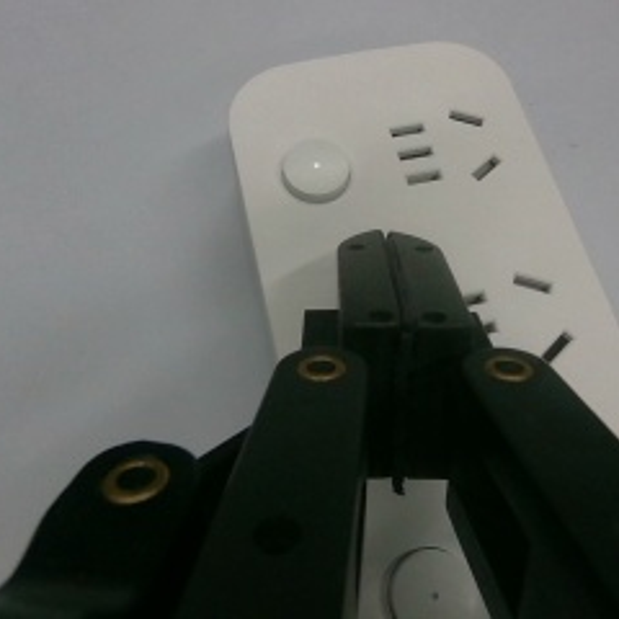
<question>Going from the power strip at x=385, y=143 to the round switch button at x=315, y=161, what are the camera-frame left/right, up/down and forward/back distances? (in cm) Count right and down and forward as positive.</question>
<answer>[-1.5, 0.5, -0.4]</answer>
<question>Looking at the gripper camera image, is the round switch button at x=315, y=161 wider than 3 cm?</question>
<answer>Nope</answer>
